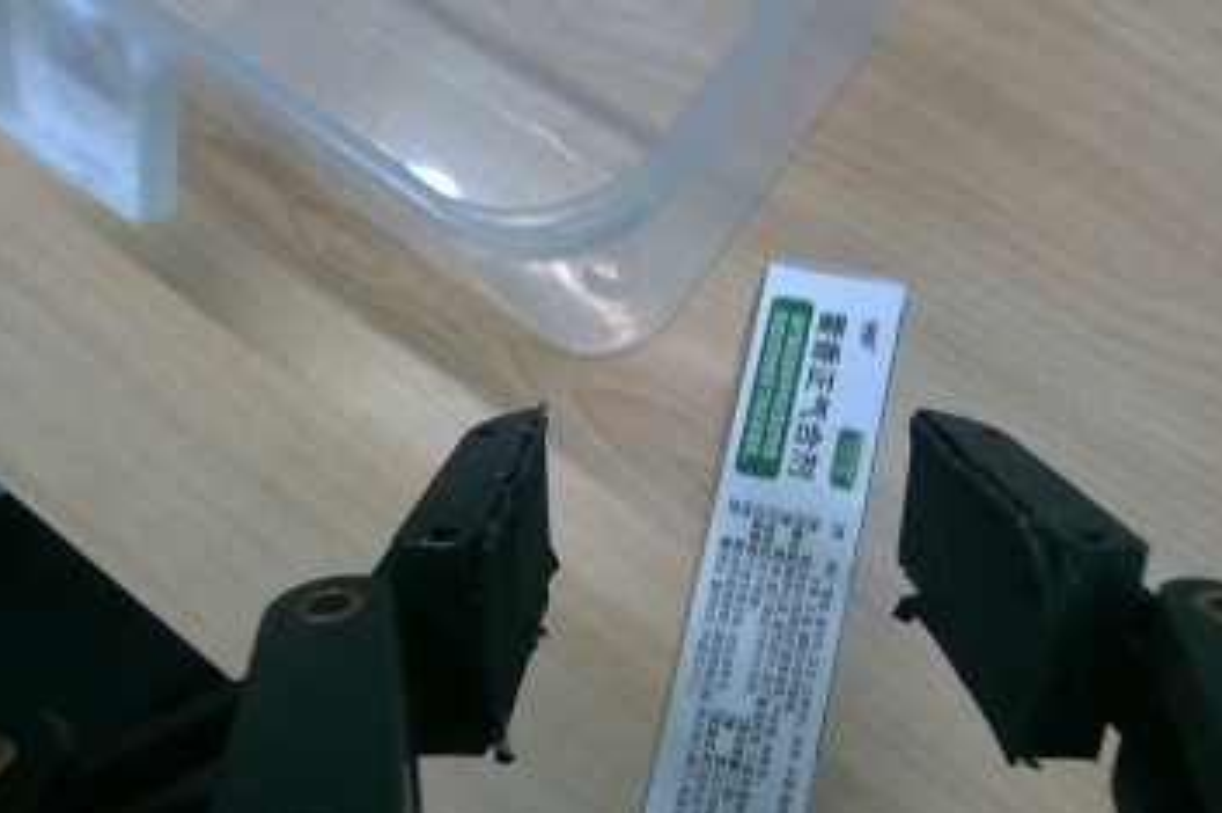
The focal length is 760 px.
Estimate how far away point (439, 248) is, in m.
0.257
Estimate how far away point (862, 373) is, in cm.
14.3
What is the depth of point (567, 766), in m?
0.220
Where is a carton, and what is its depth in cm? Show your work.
Position in the image: (779, 557)
Edges: (705, 543), (848, 575)
Apparent size = sqrt((848 - 705)^2 + (575 - 543)^2) = 147 px
Actual size ≈ 2.6 cm
Distance from the camera = focal length * actual size / apparent size = 760 * 2.6 / 147 = 13.4 cm
